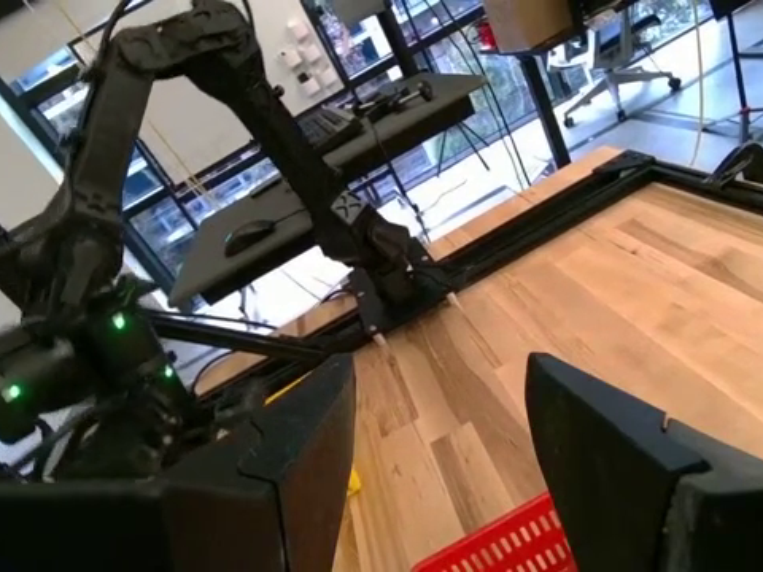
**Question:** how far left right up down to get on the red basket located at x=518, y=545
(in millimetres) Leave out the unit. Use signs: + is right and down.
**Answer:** (+65, +213)

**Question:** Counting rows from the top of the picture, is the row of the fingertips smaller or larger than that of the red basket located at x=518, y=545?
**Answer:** Smaller.

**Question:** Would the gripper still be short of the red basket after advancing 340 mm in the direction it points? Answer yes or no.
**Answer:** No.

